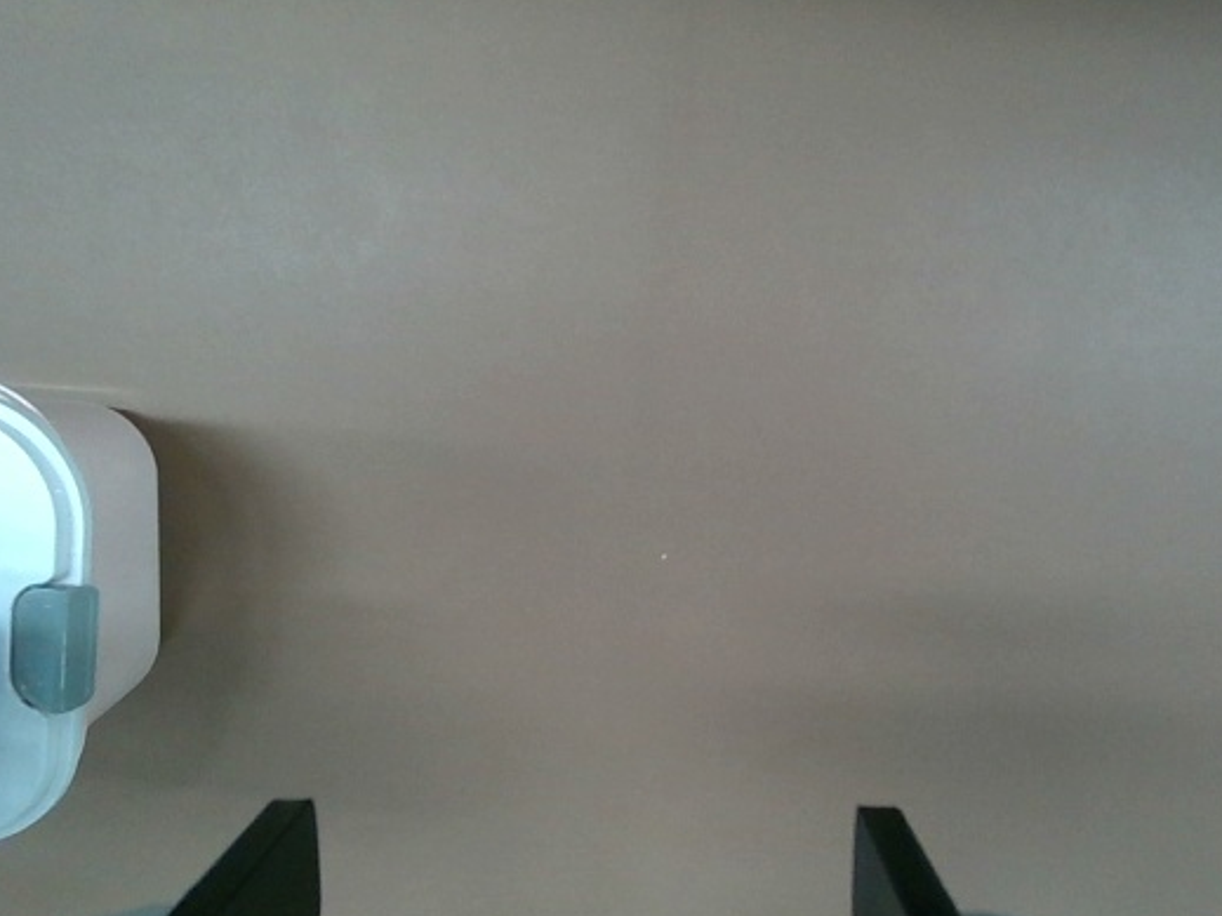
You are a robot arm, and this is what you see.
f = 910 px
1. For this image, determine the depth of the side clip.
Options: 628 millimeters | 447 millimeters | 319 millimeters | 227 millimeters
447 millimeters
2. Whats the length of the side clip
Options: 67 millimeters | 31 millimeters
67 millimeters
